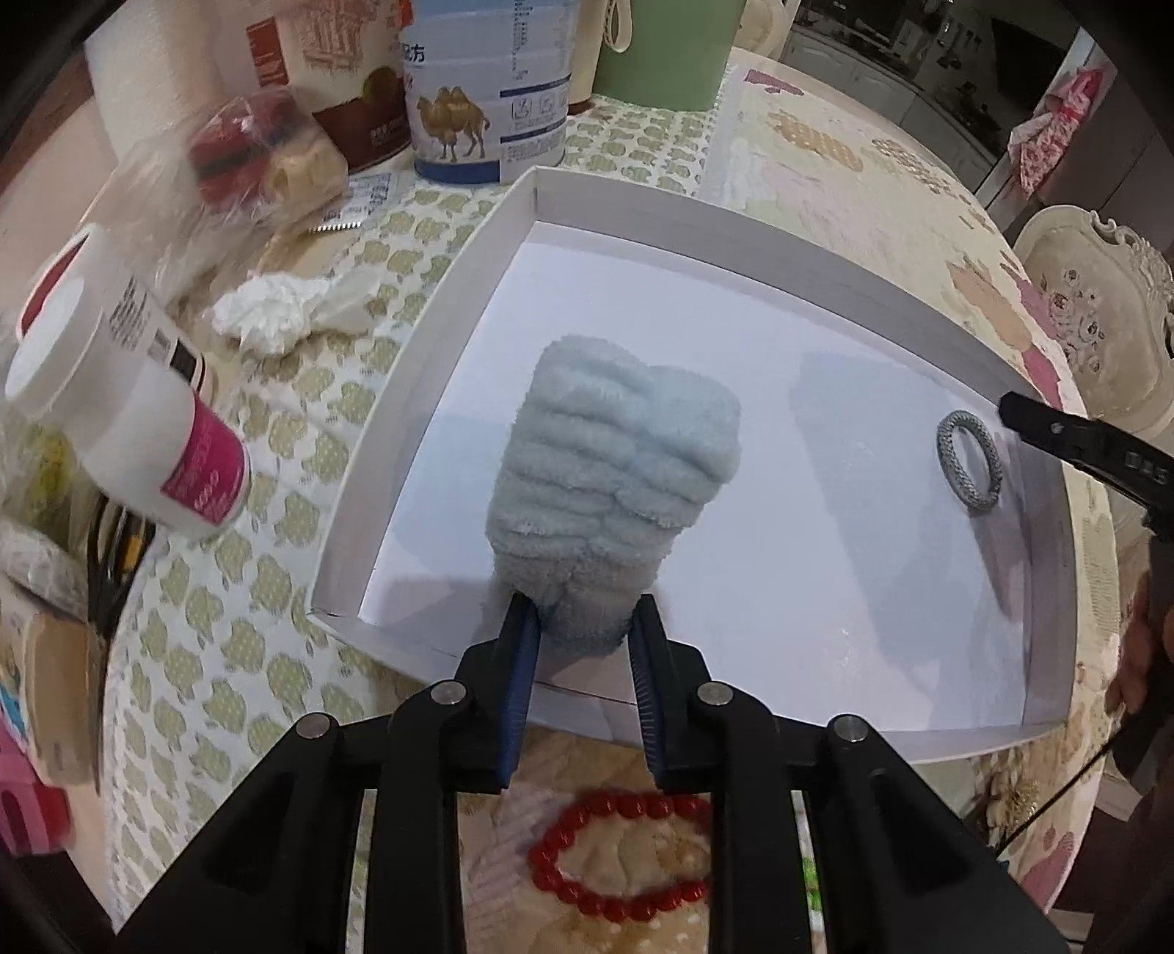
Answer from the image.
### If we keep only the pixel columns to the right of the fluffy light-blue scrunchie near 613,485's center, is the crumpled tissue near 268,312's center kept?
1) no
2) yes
1) no

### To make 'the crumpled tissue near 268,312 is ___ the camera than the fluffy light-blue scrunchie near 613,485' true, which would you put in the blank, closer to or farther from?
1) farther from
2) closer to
1) farther from

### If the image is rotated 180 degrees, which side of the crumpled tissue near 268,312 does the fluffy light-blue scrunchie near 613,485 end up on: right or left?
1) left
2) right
1) left

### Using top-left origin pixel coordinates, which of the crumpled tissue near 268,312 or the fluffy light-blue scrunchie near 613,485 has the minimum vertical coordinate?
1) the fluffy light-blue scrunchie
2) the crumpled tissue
2) the crumpled tissue

